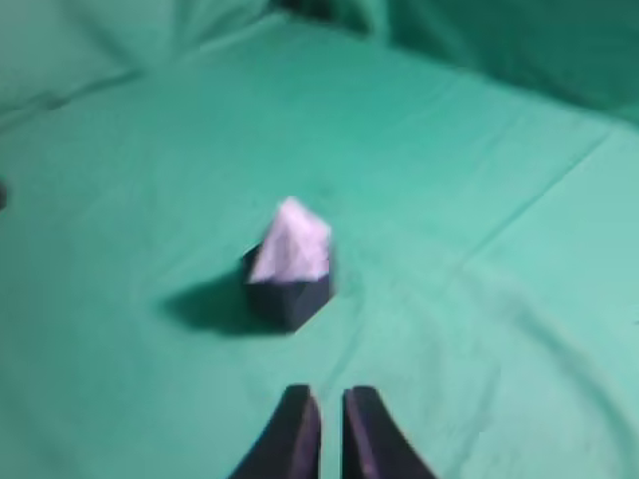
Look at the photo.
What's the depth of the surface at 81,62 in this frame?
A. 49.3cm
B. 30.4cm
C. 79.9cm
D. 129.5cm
C
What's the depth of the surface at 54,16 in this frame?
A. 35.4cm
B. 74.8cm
B
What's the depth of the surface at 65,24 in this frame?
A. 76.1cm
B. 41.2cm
A
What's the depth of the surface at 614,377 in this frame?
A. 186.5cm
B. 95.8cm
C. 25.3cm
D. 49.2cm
D
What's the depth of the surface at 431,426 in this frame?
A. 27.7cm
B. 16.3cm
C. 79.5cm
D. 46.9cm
D
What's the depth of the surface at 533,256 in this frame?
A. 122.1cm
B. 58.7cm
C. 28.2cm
B
